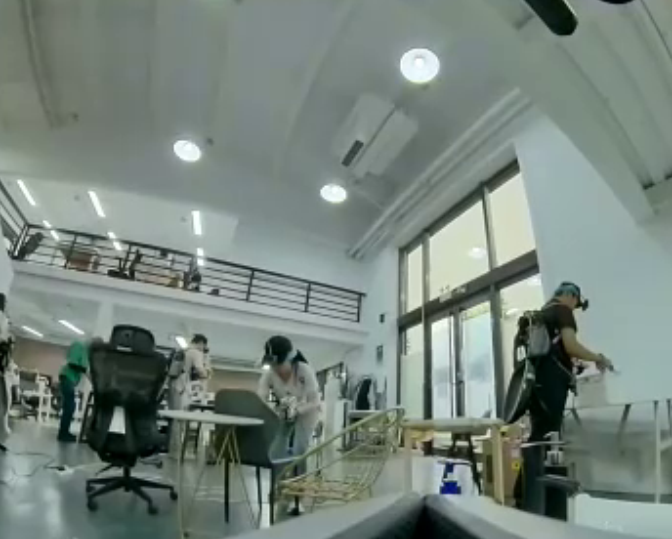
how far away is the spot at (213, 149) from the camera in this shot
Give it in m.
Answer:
The depth is 6.08 meters.
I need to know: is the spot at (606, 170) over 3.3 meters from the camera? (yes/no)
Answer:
No
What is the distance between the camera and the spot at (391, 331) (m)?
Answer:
Around 5.59 meters.
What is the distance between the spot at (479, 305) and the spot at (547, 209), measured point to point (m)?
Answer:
1.69 meters
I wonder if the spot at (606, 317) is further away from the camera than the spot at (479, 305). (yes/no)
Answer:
No
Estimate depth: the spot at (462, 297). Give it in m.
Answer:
It's 4.26 meters away.
